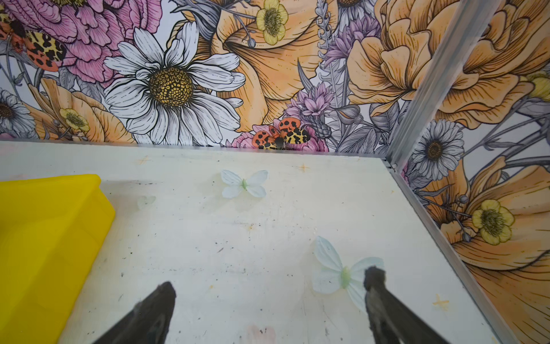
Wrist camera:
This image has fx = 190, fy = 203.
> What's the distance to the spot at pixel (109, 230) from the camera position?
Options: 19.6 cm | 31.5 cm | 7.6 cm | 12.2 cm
31.5 cm
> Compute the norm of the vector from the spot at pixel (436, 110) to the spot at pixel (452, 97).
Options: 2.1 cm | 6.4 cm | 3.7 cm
3.7 cm
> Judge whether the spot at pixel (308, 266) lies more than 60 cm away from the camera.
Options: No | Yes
No
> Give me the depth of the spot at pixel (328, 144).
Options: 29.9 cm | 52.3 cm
52.3 cm
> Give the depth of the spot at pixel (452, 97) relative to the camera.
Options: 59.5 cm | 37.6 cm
37.6 cm
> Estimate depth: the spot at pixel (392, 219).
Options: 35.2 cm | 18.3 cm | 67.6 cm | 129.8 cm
35.2 cm
